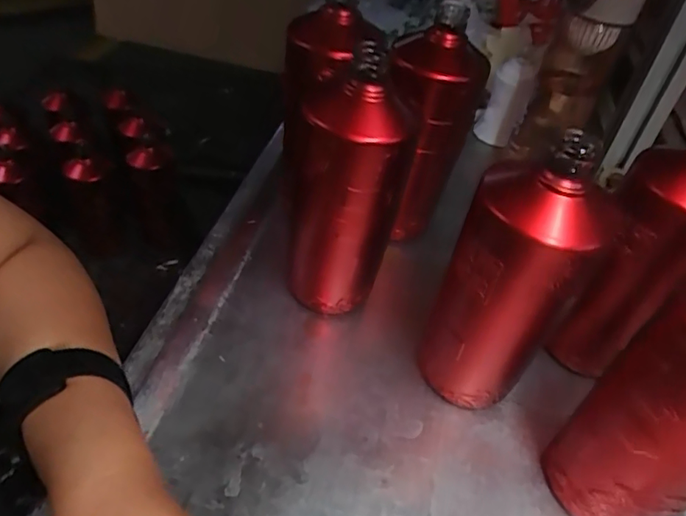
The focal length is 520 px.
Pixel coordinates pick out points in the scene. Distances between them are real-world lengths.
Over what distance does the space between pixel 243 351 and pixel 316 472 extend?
11.4 cm

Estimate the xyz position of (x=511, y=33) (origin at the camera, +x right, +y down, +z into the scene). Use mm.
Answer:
(257, -343, 800)

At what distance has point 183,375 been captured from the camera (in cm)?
39.0

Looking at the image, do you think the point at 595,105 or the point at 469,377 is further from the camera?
the point at 595,105

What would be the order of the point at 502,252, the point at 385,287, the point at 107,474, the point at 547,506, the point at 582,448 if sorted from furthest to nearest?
the point at 385,287 > the point at 547,506 > the point at 582,448 > the point at 502,252 > the point at 107,474

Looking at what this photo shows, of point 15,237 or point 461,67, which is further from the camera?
point 461,67

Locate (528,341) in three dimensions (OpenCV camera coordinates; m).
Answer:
(0.120, 0.054, 0.339)

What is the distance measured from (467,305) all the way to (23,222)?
29.2 cm

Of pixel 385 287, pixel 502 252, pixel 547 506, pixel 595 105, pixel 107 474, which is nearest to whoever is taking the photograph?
pixel 107 474

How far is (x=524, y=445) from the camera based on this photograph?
393 millimetres

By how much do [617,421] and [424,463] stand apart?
13.4 centimetres

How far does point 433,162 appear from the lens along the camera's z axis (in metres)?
0.49

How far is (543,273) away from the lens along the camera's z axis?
291mm

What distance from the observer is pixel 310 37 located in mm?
456

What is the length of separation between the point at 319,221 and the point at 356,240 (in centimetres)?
3.2

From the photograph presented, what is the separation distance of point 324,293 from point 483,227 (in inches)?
6.63

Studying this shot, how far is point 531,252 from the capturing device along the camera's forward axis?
282 mm

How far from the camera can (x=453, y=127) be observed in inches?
17.63

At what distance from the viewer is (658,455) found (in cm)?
27.8

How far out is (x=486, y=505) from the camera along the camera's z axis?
1.166ft

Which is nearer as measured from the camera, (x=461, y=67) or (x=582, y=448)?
(x=582, y=448)

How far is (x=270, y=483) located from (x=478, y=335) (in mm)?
169

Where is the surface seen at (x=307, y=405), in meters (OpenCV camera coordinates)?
(-0.027, 0.110, 0.391)
